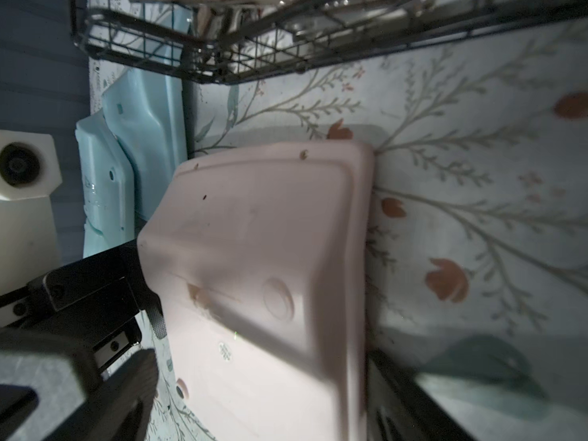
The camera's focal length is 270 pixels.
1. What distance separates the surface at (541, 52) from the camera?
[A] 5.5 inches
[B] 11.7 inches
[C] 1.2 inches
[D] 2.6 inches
[D] 2.6 inches
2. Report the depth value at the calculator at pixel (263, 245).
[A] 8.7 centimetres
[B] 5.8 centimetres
[A] 8.7 centimetres
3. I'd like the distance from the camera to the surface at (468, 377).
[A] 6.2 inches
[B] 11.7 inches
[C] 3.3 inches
[C] 3.3 inches
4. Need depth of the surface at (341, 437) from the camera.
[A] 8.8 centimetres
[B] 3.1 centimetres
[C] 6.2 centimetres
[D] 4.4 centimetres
[A] 8.8 centimetres
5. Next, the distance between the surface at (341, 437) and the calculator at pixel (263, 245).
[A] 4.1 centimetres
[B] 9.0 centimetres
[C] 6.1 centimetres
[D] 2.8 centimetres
[C] 6.1 centimetres
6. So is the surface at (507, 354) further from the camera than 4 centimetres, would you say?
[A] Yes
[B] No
[A] Yes
